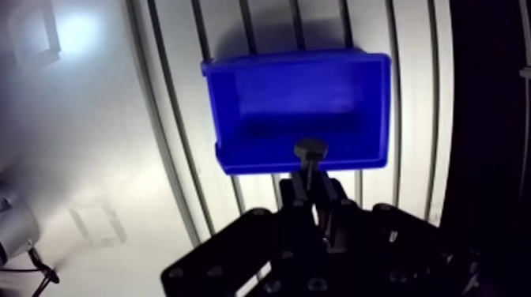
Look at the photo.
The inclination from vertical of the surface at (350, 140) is 6 deg.
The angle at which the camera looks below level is 66 deg.
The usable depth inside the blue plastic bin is 0.069 m.
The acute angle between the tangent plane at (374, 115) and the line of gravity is 0 deg.
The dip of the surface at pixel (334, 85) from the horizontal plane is 2 deg.
